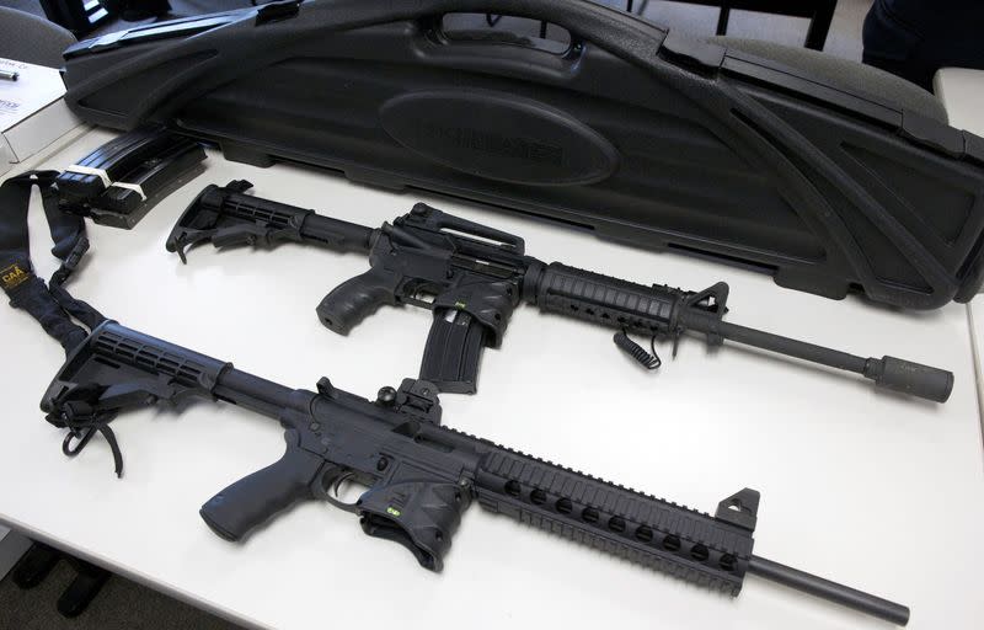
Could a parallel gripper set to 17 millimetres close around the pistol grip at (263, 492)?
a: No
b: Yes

a

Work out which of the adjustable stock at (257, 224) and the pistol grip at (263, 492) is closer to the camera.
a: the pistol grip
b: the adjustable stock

a

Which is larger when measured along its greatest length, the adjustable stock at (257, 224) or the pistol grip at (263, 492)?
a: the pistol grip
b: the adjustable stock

b

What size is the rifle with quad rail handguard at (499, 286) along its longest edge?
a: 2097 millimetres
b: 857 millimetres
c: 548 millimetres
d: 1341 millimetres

b

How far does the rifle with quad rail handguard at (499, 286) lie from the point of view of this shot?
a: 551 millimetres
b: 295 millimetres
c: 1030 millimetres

c

